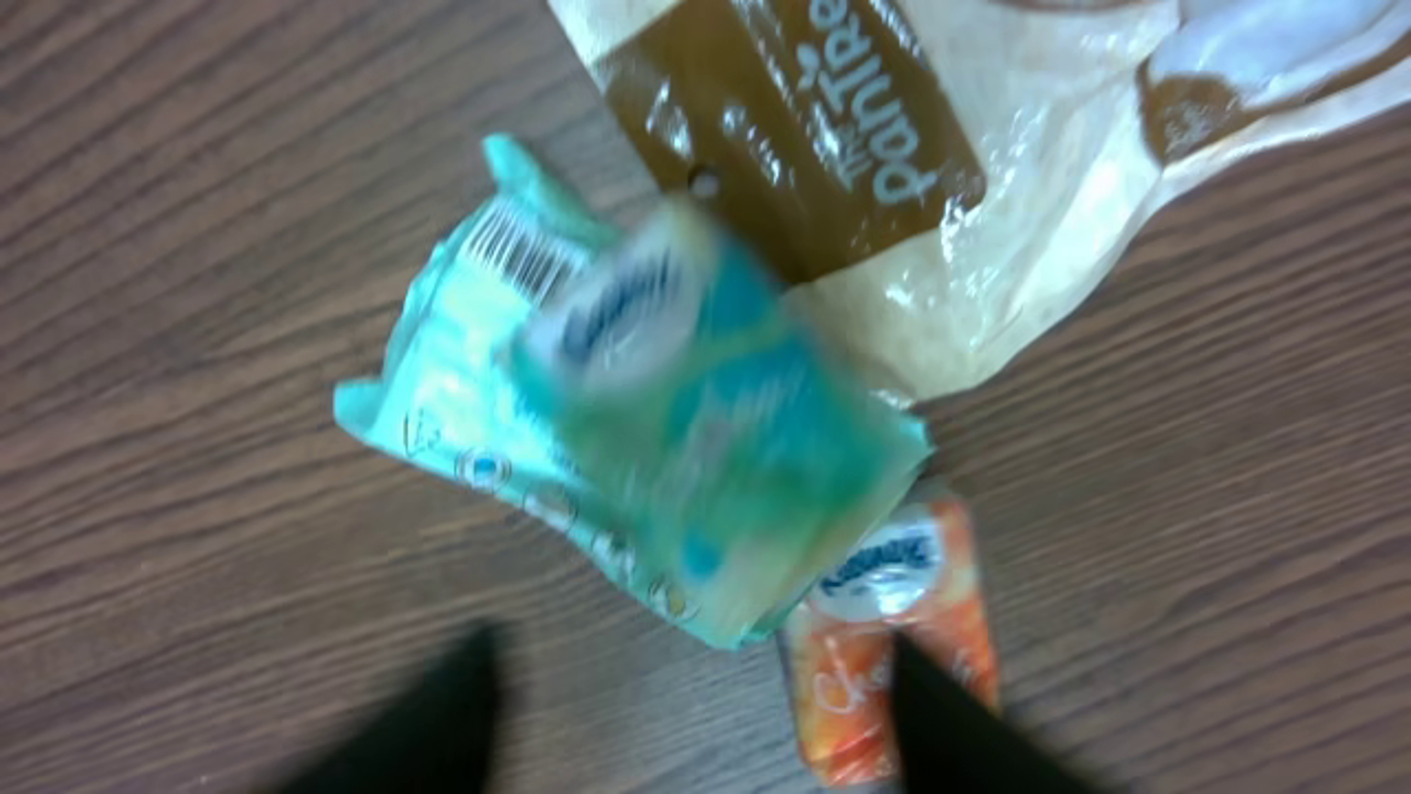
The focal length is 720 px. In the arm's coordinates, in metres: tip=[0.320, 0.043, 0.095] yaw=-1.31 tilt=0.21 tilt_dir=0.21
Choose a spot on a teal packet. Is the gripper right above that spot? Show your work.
Teal packet: pixel (746, 459)
Spot straight below the gripper: (697, 543)
Gap right in the image: about 0.009 m
Gap up in the image: about 0.016 m
Image right, in the arm's axes = (cos(yaw), sin(yaw)) = (cos(-1.31), sin(-1.31)) = (0.258, -0.966)
Image up, in the arm's axes = (-sin(yaw), cos(yaw)) = (0.966, 0.258)
Move = gap right * image right + gap up * image up = 0.009 * (0.258, -0.966) + 0.016 * (0.966, 0.258) = (0.018, -0.005) m
Target = tip + move = (0.320, 0.043) + (0.018, -0.005) = (0.338, 0.038) m
Length of the move = sqrt(0.018^2 + (-0.005)^2) = 0.019 m
Lined up (within 0.02 m)? 0.019 < 0.02, so yes
